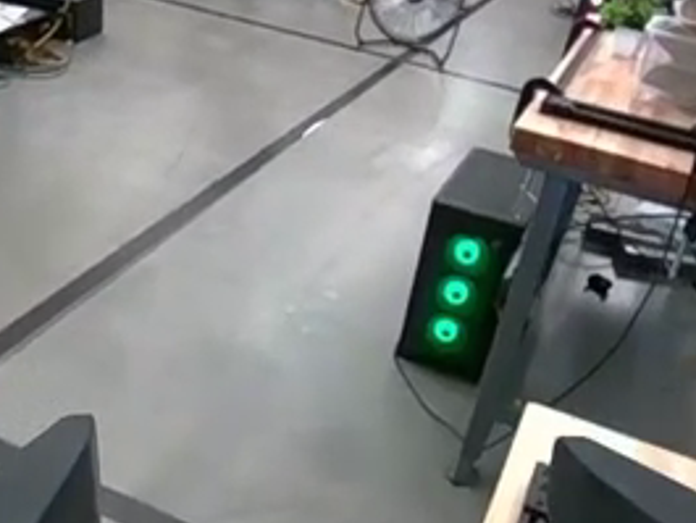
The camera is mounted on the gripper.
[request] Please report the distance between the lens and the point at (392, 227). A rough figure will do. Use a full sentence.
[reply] The photo places the point at (392, 227) at a depth of 3.1m.
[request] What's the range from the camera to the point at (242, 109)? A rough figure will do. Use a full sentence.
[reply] The point at (242, 109) sits 3.8m from the camera.
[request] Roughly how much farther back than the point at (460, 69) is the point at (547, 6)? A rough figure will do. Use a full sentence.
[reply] The extra depth of the point at (547, 6) over the point at (460, 69) is 1.0m.
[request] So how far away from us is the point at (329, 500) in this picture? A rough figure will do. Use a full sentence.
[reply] The distance from the camera to the point at (329, 500) is 1.8m.
